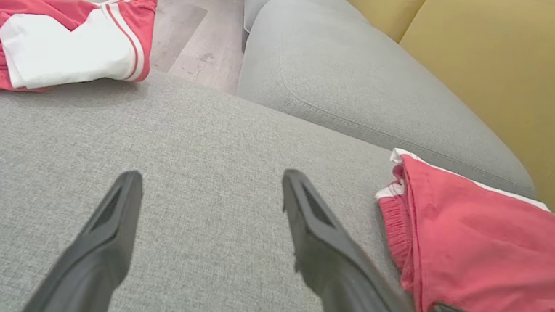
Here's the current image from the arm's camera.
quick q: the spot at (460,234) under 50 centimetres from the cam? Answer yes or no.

Yes.

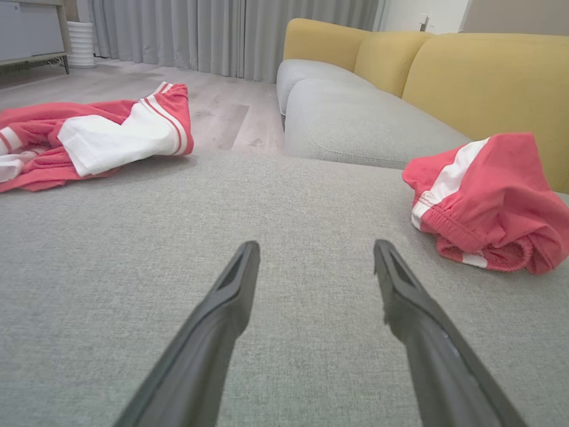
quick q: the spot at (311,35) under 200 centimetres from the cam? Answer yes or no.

No.

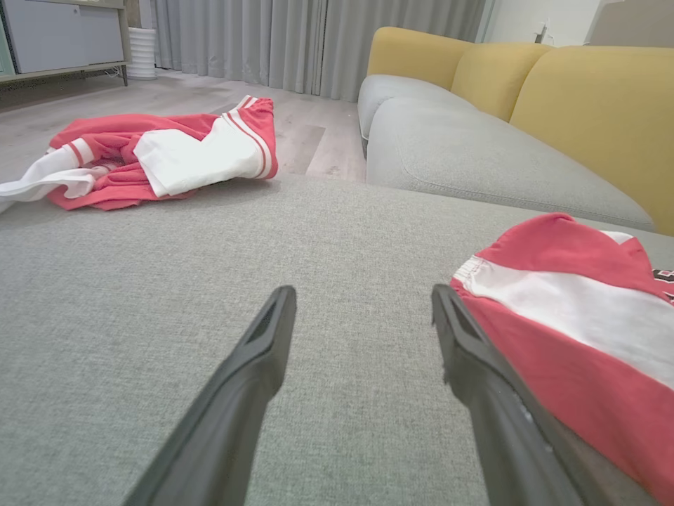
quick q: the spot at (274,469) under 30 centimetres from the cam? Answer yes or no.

Yes.

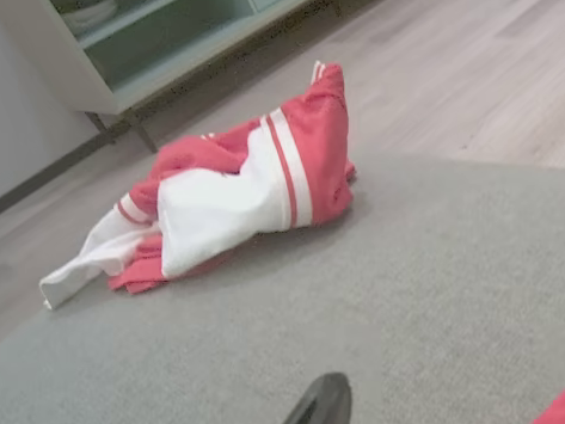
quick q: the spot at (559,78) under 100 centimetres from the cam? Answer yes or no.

No.

